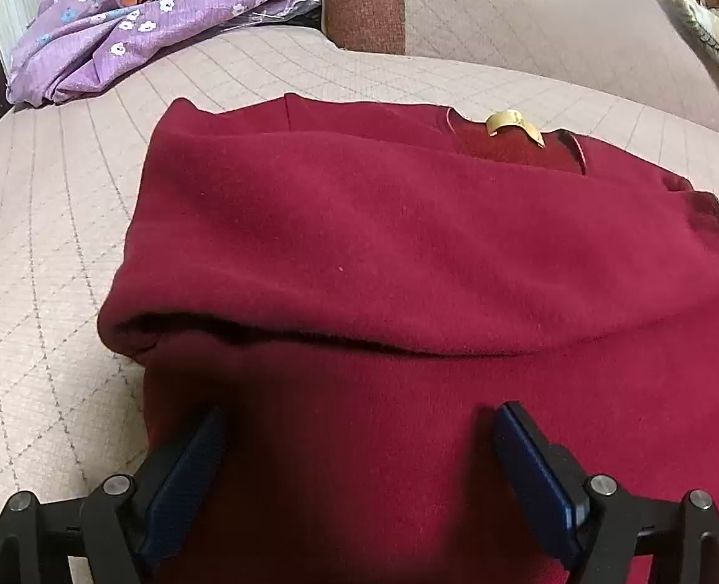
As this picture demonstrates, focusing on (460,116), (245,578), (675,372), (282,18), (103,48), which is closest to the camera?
(245,578)

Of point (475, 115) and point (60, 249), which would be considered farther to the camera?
point (475, 115)

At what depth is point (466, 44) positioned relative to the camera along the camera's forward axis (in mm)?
390

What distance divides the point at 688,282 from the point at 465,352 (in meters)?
0.13

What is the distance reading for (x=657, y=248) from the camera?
0.15 metres

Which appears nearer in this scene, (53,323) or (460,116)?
(53,323)

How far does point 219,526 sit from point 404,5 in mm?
502

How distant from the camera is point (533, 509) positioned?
0.07m

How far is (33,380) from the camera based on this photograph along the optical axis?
116 millimetres

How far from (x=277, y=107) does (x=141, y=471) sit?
0.686ft

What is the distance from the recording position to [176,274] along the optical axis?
10.3cm

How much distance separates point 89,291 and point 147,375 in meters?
0.07

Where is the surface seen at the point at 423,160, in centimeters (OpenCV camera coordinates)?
(3.0, -6.1, 16.8)

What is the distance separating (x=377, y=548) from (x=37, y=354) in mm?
159

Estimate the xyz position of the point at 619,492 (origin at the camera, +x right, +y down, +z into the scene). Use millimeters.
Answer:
(58, 44, 61)

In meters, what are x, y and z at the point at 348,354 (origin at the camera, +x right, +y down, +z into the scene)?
(-0.003, 0.019, 0.116)

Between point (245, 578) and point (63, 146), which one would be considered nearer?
point (245, 578)

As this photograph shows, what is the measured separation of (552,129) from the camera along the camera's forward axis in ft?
0.86

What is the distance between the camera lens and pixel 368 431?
103 mm

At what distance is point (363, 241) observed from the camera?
0.394 feet

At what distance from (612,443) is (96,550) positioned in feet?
0.48

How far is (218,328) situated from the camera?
0.375 ft

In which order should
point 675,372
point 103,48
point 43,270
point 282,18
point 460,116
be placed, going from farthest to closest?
1. point 282,18
2. point 103,48
3. point 460,116
4. point 43,270
5. point 675,372
